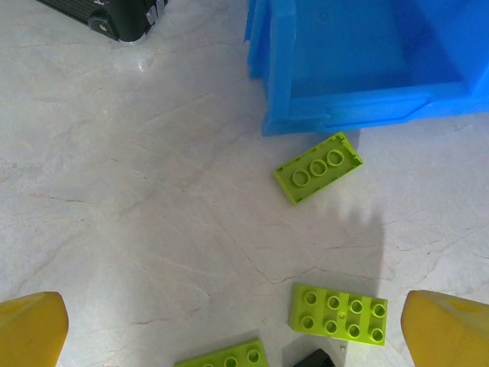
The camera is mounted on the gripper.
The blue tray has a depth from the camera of 29 cm.
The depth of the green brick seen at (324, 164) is 26 cm.
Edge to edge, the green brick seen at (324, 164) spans 3 cm.
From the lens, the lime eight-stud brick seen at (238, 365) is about 23 cm away.
